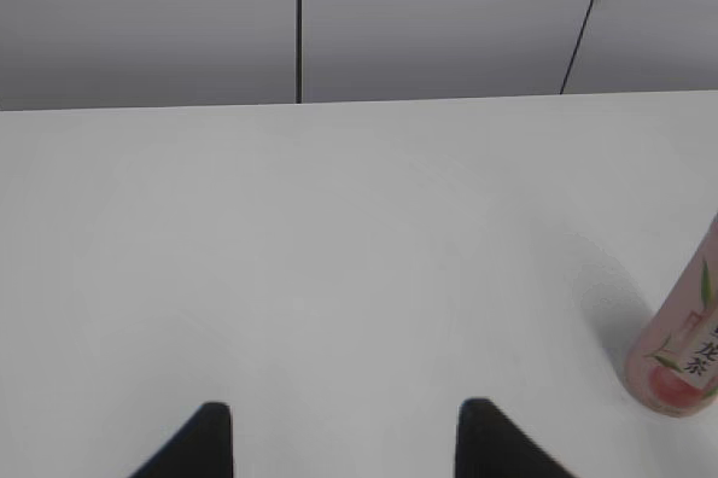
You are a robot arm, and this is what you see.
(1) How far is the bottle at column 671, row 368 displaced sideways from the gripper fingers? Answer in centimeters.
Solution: right 22.9 cm
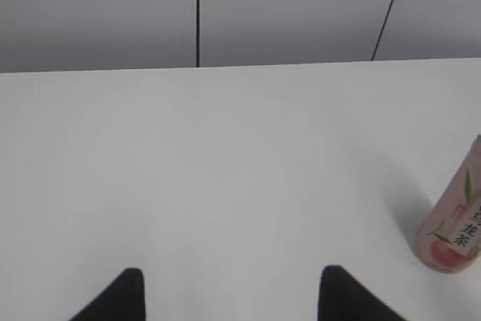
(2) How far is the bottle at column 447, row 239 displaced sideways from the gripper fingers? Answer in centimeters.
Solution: right 22.8 cm
